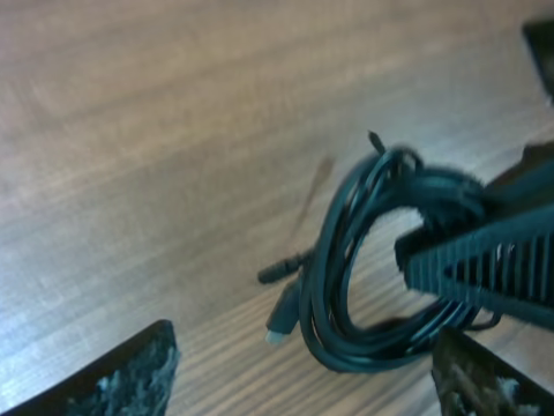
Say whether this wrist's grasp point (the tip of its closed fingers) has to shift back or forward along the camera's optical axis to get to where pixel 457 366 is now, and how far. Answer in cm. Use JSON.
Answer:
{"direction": "back", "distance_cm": 1.8}

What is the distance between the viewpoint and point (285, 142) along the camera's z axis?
0.312m

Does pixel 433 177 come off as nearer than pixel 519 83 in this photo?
Yes

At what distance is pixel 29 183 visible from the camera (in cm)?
27.1

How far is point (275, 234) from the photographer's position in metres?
0.291

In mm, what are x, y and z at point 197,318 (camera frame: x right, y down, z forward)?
(-55, 77, 267)

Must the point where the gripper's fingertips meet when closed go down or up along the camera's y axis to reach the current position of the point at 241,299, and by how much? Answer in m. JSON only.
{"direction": "down", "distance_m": 0.033}

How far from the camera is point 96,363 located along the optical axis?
0.072 meters

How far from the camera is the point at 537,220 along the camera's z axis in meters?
0.126

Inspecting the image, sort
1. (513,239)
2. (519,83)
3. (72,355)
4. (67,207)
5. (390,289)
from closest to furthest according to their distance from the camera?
(513,239) → (72,355) → (67,207) → (390,289) → (519,83)

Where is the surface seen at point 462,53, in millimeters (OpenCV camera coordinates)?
(193, -161, 373)

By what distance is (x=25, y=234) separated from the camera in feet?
0.862

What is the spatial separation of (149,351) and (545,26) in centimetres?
17.1

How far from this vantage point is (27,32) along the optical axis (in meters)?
0.298

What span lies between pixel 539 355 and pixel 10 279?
1.349 ft

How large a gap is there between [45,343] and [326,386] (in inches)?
7.41

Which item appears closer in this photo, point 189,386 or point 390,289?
point 189,386

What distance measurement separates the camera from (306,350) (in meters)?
0.273

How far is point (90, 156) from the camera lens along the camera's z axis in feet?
0.927

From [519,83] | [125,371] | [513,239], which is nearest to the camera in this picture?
[125,371]

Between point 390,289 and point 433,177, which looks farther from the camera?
point 390,289

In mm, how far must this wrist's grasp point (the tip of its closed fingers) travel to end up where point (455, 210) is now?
85

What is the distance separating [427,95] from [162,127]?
0.804 feet

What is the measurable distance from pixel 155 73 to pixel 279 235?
16.3cm

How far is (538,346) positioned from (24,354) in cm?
39.2

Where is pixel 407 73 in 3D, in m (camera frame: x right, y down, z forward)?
(0.128, -0.131, 0.353)

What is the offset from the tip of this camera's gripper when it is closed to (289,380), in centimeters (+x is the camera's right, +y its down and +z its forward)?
(0.1, 8.9, 17.1)
